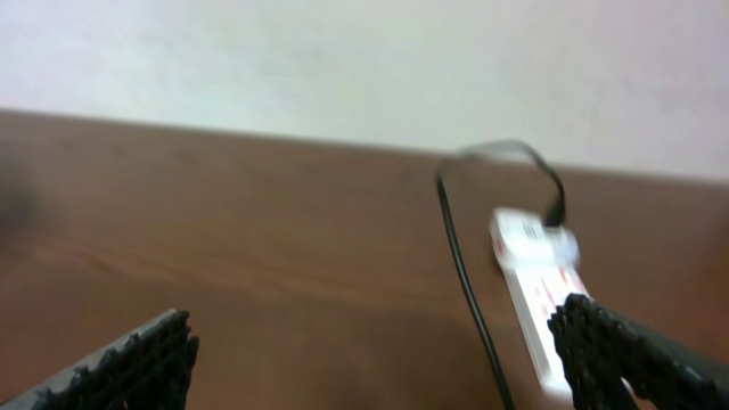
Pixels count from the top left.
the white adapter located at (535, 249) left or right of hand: Right
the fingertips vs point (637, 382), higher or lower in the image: Higher
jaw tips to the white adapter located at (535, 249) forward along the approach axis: 210 millimetres
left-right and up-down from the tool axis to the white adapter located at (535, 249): Right by 154 millimetres, down by 103 millimetres
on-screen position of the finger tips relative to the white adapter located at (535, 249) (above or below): Below
